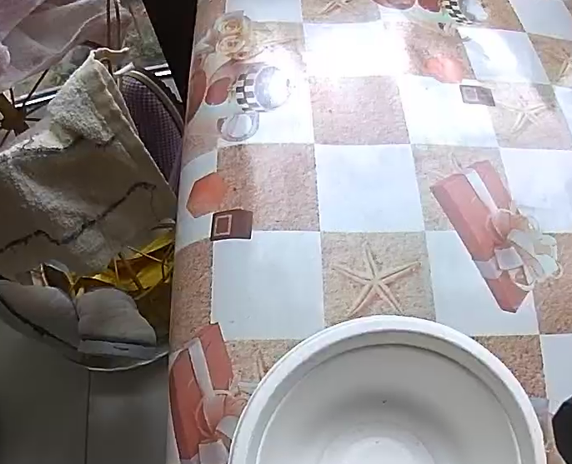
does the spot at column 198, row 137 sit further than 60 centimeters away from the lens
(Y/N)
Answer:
N
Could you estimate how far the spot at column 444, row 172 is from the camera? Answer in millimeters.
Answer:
316
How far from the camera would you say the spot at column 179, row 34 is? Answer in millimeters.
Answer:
698
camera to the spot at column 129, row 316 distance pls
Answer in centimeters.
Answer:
59.6
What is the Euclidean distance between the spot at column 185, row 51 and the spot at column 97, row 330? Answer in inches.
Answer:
16.8
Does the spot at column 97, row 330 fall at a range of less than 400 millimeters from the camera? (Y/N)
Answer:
N
